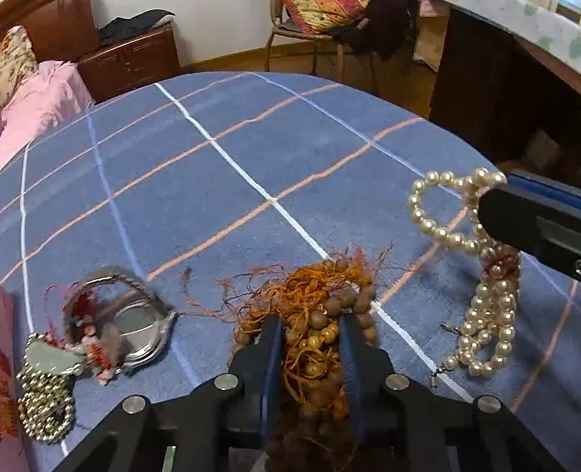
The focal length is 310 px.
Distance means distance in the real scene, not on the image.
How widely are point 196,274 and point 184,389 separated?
0.062 m

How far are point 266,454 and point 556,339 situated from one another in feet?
0.517

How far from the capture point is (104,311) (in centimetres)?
14.7

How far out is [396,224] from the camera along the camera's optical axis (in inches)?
6.80

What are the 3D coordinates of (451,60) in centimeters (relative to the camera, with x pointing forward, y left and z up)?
(90.5, -59.3, 67.1)

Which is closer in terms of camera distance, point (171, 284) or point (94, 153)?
point (171, 284)

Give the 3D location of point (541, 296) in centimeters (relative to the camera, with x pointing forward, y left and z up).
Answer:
(12.9, -14.2, -3.3)

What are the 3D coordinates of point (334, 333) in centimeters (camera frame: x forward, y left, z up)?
(11.1, -1.6, -3.7)

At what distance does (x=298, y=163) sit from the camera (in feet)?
0.694

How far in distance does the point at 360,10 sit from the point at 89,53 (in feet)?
4.495

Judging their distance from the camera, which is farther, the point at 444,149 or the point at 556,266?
the point at 444,149

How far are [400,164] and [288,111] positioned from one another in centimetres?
11.0

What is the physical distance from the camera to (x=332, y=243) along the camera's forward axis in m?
0.170

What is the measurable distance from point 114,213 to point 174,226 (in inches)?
2.18

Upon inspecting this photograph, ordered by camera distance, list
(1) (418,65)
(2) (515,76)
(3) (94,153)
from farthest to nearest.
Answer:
(1) (418,65)
(2) (515,76)
(3) (94,153)

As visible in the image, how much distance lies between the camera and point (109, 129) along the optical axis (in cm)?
26.2

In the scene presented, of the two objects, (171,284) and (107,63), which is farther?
(107,63)

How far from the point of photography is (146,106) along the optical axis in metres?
0.281

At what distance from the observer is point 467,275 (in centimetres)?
14.6

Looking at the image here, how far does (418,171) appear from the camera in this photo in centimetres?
19.7

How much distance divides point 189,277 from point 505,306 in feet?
0.501

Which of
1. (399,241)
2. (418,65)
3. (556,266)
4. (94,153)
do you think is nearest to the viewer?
(556,266)

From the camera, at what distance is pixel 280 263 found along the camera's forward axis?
16.4 cm
